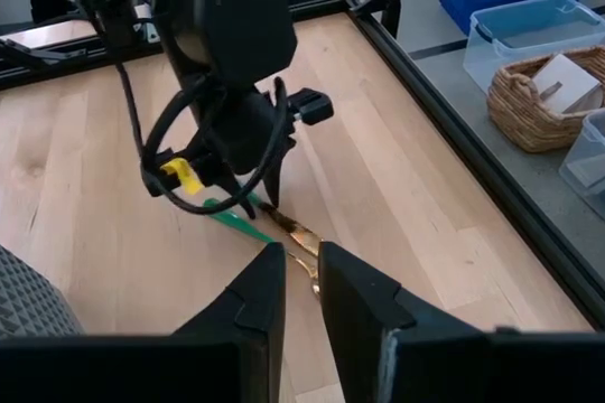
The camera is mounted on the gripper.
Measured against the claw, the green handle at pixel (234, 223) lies left.
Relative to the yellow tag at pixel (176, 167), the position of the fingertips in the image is lower.
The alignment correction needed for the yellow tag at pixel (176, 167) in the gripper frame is 85 millimeters left and 25 millimeters down.
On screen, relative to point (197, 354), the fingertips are higher.
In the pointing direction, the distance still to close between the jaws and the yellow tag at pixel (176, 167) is 196 millimeters.
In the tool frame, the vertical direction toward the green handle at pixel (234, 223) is down.
